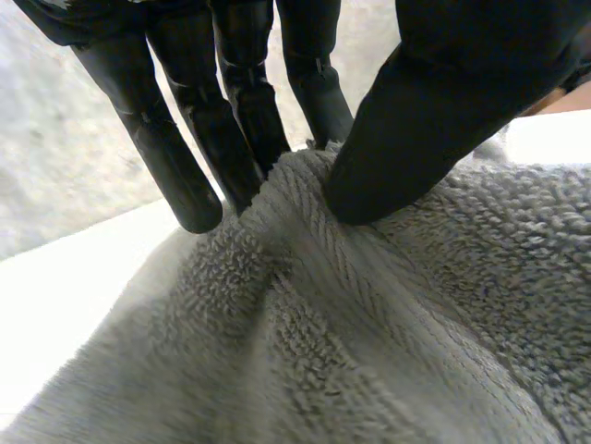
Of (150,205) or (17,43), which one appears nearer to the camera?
(17,43)

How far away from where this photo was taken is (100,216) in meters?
0.574

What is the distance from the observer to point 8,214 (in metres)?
0.490

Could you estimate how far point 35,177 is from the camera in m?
0.509

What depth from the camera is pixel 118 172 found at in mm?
588

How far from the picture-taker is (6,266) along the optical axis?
18.27 inches

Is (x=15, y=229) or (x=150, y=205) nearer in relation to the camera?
(x=15, y=229)

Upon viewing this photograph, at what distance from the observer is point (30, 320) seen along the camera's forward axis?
31.2 cm

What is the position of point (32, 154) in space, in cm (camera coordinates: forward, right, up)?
(50.5, -37.1, 10.0)

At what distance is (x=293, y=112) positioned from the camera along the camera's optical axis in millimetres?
860

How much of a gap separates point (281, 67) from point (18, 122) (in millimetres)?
522

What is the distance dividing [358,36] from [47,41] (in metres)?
0.714

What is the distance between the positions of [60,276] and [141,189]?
0.253 m

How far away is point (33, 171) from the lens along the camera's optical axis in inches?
19.97

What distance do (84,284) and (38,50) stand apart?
36.5 centimetres

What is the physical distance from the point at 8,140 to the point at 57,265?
0.655ft

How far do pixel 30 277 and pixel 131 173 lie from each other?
9.57 inches

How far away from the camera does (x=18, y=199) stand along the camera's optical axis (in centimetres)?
49.7

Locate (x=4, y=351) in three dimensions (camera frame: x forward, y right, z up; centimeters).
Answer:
(27.5, -22.4, -9.7)

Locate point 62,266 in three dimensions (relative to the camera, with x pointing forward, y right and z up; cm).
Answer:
(42.1, -27.4, -4.9)
